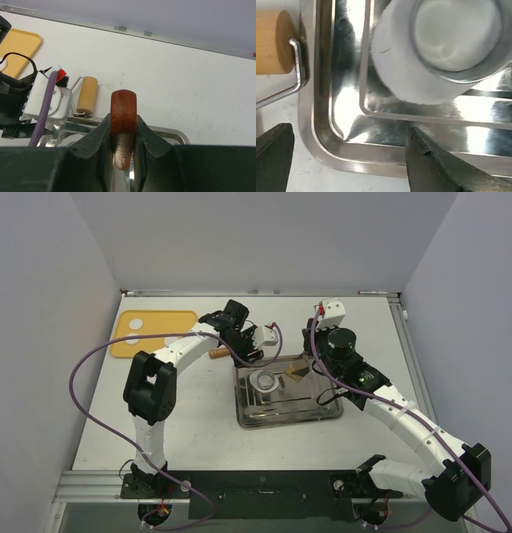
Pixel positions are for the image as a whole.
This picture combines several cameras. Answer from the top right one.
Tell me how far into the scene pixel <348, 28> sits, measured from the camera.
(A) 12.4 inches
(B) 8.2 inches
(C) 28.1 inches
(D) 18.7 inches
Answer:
B
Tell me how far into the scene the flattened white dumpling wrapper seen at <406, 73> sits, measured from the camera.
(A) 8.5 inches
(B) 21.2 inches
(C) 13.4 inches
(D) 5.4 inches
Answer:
A
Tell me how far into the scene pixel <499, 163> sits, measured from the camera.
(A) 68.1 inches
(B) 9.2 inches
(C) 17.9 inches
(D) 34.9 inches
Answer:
B
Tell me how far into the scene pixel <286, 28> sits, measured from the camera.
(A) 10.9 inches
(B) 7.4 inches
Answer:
B
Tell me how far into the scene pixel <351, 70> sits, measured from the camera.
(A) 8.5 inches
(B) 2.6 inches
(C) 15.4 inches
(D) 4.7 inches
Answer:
A
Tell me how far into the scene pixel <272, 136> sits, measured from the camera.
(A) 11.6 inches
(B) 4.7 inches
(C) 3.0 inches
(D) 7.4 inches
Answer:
B
